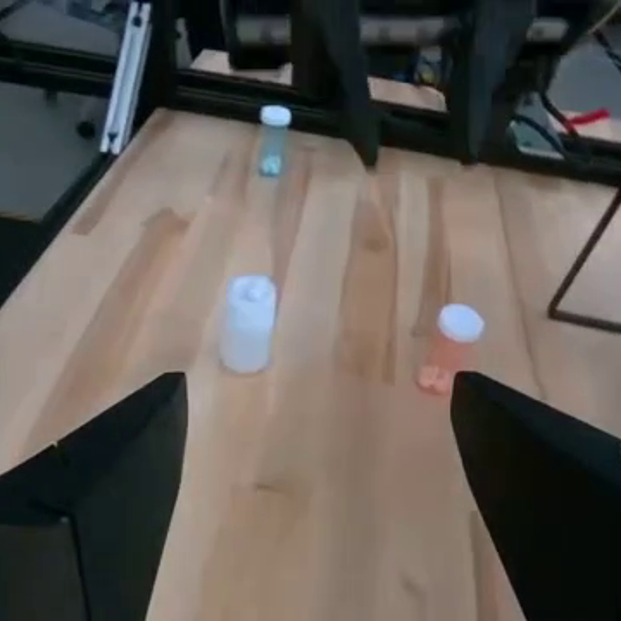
Question: Compute the distance between the fingertips and the white cap seen at (459, 319). No need to be exact.
Answer: 10 inches.

